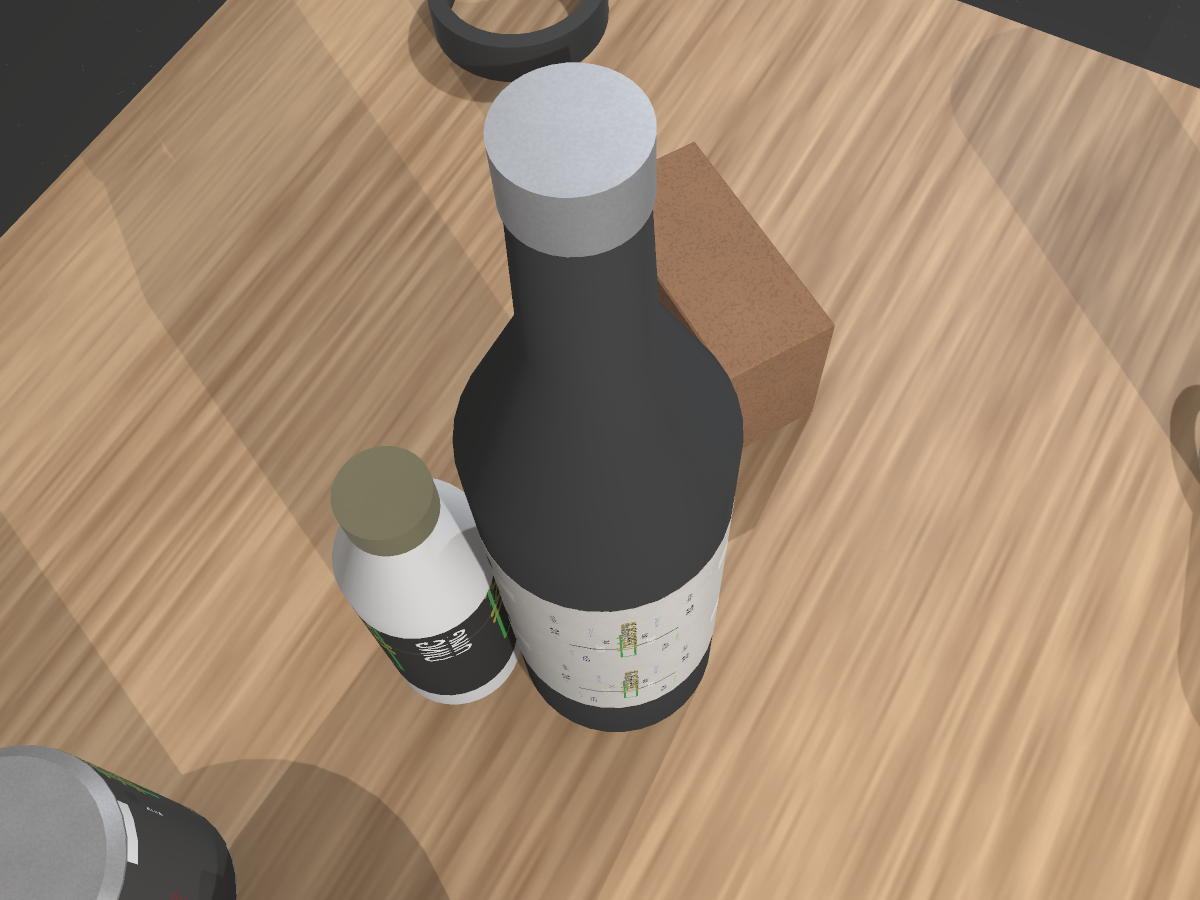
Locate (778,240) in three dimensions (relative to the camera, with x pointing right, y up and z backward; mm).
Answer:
(84, 99, -554)

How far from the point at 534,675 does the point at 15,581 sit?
0.758ft

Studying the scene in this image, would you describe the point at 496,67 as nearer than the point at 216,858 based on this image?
No

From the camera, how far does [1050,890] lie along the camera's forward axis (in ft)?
1.395

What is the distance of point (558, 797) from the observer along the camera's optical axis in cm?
44.6

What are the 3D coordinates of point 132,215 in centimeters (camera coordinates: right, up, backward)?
(-23.0, 11.5, -57.6)

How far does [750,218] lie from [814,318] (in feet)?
0.173

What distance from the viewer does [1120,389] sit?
51.3 cm

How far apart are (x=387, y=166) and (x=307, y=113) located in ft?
0.186

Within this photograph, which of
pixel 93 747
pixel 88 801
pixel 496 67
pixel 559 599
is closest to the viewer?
pixel 559 599

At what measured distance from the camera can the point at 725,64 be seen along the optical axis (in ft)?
1.980

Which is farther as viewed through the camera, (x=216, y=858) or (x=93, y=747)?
(x=93, y=747)

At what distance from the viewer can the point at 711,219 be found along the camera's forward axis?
0.472m

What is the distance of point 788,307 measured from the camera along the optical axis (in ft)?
1.485

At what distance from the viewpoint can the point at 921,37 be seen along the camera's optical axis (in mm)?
606

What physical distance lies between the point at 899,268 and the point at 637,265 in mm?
351

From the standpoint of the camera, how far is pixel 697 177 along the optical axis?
1.581ft
